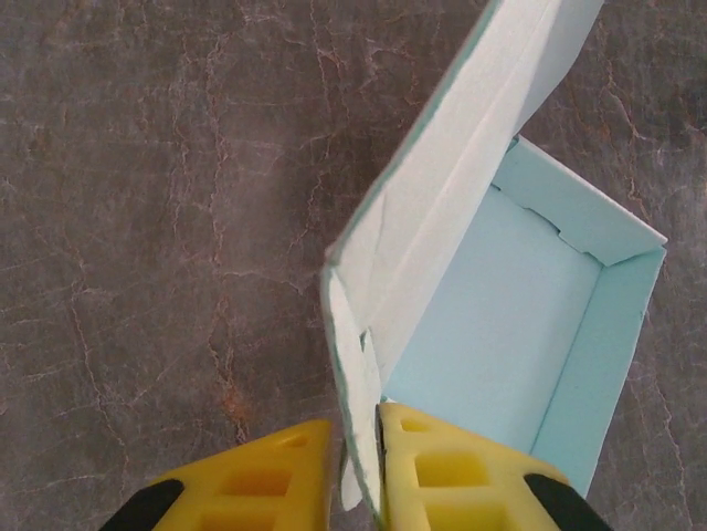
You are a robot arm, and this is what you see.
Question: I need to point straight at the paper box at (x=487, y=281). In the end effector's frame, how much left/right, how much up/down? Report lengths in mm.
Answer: right: 75 mm and down: 42 mm

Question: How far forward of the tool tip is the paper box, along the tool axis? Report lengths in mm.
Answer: about 148 mm

